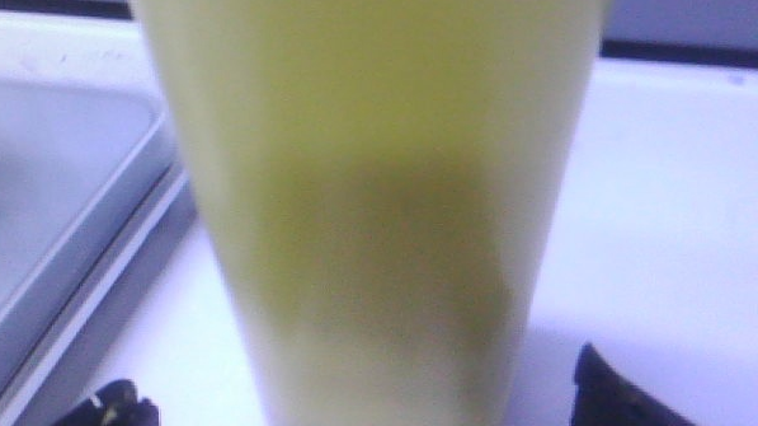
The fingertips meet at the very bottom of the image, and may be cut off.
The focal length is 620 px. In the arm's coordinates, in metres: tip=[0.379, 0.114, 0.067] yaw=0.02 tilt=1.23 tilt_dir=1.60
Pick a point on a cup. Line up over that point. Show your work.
Cup: pixel (375, 111)
Where the gripper would land: (363, 420)
Error right in the image ~ 0.003 m
Error up in the image ~ -0.008 m (as if seen from straight overhead; perspective puts the point's pixel above the landing spot)
Image right, in the arm's axes = (cos(yaw), sin(yaw)) = (cos(0.02), sin(0.02)) = (1.000, 0.020)
Image up, in the arm's axes = (-sin(yaw), cos(yaw)) = (-0.020, 1.000)
Move = error right * image right + error up * image up = 0.003 * (1.000, 0.020) + (-0.008) * (-0.020, 1.000) = (0.003, -0.008) m
Target = tip + move = (0.379, 0.114) + (0.003, -0.008) = (0.382, 0.106) m
Length of the move = sqrt(0.003**2 + (-0.008)**2) = 0.009 m
Lined up to begin with (within 0.02 m)? 0.009 < 0.02, so yes
